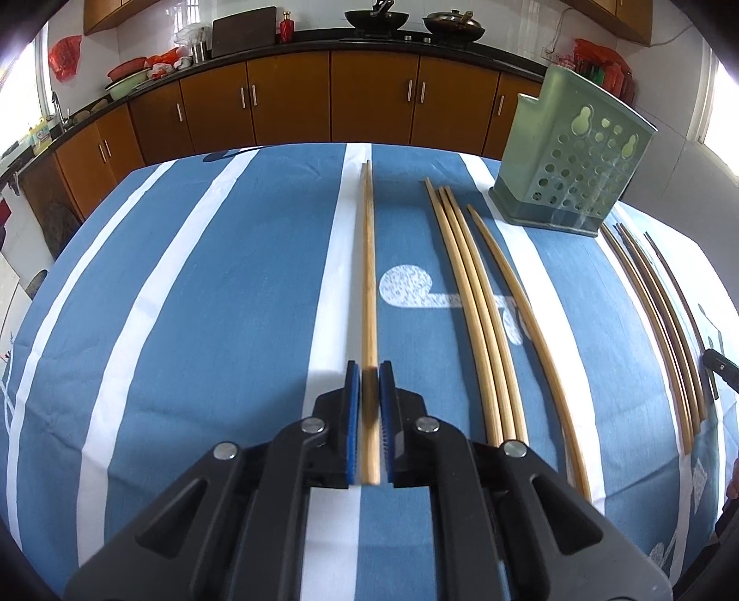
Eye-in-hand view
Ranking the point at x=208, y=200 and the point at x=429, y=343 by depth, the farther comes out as the point at x=208, y=200.
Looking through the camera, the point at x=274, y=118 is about 106 cm away.
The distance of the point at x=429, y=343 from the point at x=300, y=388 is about 7 cm.
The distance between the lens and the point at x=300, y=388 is 12 cm.
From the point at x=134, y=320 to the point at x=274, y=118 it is 129 cm.
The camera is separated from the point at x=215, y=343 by 13 cm.
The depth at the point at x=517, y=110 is 17 cm.
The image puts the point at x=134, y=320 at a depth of 14 cm.
